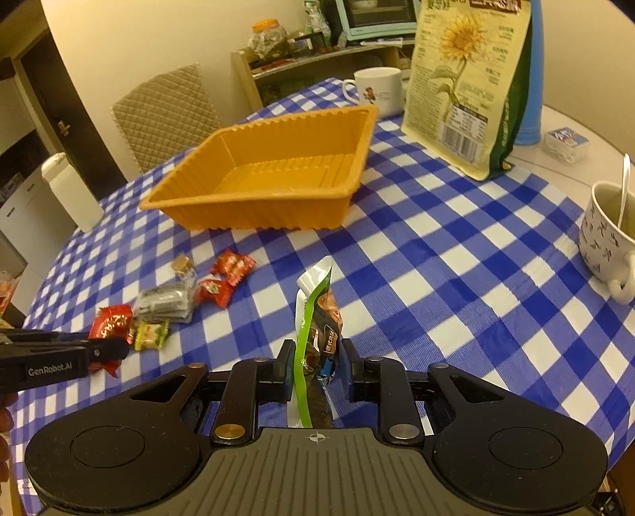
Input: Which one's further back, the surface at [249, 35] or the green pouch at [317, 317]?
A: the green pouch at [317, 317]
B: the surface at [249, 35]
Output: B
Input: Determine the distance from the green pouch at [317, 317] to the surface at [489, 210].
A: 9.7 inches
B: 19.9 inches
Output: A
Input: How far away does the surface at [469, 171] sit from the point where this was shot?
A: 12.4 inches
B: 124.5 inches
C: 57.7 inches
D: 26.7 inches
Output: A
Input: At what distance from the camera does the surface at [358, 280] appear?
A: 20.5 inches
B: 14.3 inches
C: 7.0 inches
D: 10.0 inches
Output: D
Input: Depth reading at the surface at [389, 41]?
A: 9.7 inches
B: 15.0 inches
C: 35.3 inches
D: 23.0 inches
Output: C
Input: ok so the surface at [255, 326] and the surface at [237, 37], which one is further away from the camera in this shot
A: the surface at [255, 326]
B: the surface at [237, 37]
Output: B
